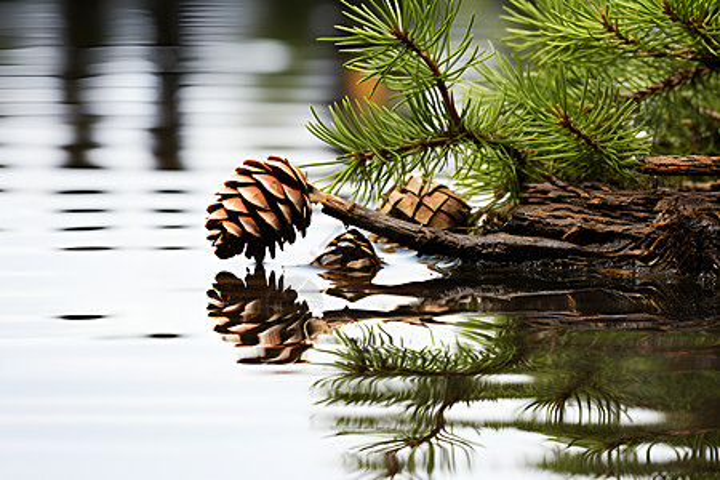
- dist the wooden log at <445, 237> to the pine branch at <671, 82> in inches?
- Approximately 7.8 in
